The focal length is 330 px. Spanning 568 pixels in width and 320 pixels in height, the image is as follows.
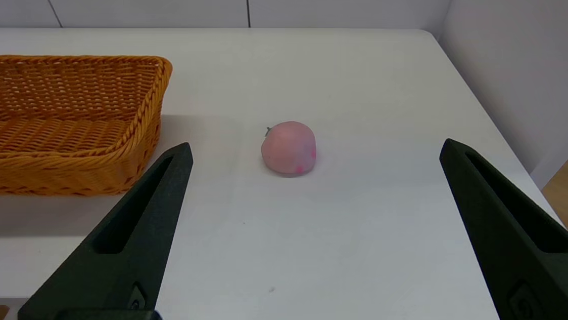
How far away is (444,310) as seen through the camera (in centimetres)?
25.7

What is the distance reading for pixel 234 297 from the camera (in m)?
0.27

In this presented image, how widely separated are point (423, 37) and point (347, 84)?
24.4 centimetres

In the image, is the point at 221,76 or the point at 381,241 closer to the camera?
the point at 381,241

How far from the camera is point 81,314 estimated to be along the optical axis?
0.06m

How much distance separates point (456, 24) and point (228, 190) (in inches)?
21.13

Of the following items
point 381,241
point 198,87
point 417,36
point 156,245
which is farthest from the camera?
point 417,36

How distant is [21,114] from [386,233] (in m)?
0.49

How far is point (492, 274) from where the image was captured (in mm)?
89

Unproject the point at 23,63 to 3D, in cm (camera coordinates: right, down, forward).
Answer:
(-32.8, -12.2, 41.2)

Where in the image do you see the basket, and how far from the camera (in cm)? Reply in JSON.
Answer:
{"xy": [62, 127], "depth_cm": 43.5}

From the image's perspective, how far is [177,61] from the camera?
57.9 centimetres

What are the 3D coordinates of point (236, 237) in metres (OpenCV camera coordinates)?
(-0.046, 0.074, 0.312)

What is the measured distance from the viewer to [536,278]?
0.07m

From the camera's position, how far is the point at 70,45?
63.3 cm

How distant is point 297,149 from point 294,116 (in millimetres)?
119

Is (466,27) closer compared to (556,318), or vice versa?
(556,318)

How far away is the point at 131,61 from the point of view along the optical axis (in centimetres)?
40.7
